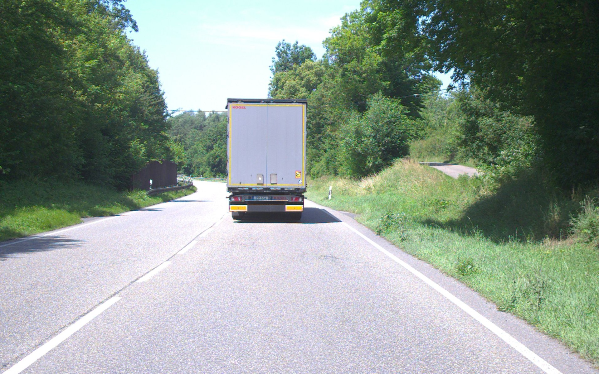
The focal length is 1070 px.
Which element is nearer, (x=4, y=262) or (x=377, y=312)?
(x=377, y=312)

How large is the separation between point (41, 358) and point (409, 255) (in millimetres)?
12884

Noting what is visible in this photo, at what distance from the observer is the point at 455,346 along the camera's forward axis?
961 cm

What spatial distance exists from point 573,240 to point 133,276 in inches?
396

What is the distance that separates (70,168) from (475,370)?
46282 millimetres

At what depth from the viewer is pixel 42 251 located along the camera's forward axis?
21.7 metres

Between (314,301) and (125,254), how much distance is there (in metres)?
8.49

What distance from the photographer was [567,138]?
984 inches

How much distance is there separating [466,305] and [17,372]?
6.13 meters

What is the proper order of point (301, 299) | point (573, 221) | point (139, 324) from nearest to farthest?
point (139, 324) < point (301, 299) < point (573, 221)

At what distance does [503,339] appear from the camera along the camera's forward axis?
33.0ft

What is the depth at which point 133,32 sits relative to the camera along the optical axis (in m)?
74.0

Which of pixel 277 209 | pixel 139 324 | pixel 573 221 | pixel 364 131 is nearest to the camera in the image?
pixel 139 324

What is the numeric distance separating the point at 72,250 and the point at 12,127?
65.0 feet

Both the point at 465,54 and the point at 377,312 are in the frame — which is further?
the point at 465,54

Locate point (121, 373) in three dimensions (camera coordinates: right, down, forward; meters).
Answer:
(-1.36, 1.46, 8.25)

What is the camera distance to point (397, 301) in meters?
13.2

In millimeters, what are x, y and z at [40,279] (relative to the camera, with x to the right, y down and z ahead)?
(-3784, 1402, 15749)

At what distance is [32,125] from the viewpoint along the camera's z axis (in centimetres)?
4263

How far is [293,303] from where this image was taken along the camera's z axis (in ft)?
42.2

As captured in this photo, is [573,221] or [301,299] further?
[573,221]

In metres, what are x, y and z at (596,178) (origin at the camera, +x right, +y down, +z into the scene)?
(6.94, -0.10, 24.80)

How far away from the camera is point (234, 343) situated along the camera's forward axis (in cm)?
981
